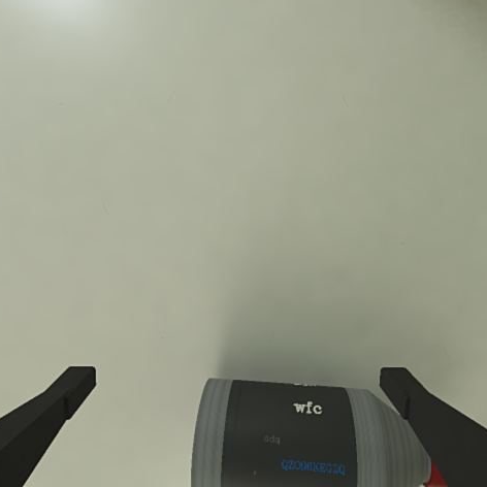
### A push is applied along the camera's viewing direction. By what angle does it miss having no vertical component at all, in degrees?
82

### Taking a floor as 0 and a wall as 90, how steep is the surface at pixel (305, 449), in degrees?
29

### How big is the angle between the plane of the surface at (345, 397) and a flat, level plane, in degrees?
84

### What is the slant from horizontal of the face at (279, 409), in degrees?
63

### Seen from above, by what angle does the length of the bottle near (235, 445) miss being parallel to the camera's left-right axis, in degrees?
2

